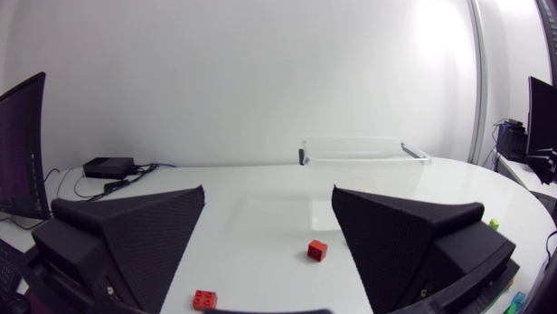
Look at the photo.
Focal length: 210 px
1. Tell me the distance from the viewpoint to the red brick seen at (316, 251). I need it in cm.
34.7
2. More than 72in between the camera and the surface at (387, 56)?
No
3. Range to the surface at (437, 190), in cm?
54.5
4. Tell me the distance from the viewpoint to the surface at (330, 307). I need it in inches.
9.7
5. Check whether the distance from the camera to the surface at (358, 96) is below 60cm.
No
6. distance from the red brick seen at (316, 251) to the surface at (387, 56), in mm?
839
